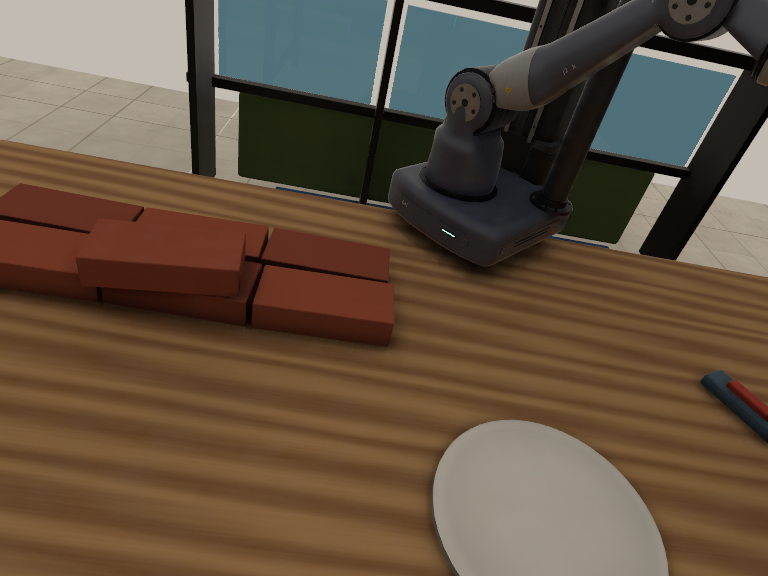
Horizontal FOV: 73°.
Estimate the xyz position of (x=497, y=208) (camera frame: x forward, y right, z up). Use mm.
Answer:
(1007, 220, 154)

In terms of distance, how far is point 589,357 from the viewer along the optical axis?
0.875 meters

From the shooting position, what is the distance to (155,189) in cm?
103.7

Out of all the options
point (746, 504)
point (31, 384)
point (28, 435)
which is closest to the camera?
point (28, 435)

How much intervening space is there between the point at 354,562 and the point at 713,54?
92.14 inches

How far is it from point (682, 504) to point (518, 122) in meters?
0.787

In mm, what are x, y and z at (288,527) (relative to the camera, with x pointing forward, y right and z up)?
(557, -102, -257)

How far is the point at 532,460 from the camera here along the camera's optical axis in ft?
2.183

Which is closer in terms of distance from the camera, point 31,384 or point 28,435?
point 28,435

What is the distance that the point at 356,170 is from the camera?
98.17 inches

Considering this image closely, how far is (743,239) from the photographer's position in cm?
332.7

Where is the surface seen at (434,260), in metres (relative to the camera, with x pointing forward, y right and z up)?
(1.022, 0.099, 0.054)

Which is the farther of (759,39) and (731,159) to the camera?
(731,159)

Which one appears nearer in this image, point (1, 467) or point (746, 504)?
point (1, 467)

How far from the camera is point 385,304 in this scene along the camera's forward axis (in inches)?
31.71

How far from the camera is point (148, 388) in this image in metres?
0.663

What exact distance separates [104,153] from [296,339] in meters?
2.433

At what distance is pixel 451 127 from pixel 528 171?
0.261 m

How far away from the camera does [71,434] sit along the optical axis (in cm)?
59.5

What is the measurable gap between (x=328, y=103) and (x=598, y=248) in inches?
56.24

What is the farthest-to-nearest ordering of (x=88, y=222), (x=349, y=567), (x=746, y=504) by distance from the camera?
1. (x=88, y=222)
2. (x=746, y=504)
3. (x=349, y=567)

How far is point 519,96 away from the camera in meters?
0.864

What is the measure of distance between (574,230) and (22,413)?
2.523 meters
